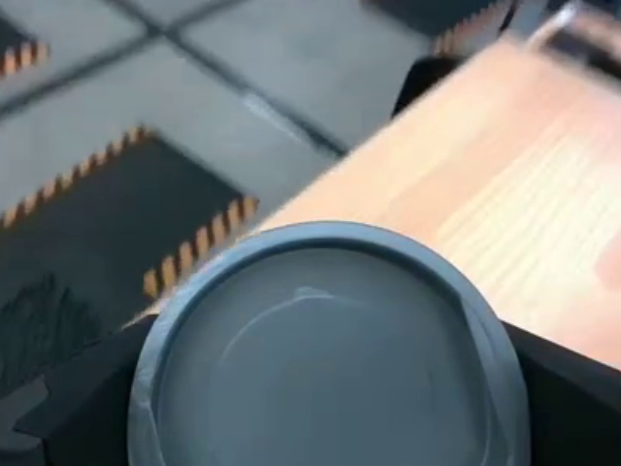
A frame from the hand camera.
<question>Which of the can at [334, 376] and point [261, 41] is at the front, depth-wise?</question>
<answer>The can at [334, 376].</answer>
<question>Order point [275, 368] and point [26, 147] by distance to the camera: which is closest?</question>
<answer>Point [275, 368].</answer>
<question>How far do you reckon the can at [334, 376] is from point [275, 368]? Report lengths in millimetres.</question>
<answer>About 10 millimeters.</answer>
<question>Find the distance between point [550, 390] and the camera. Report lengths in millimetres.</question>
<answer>About 80 millimeters.</answer>
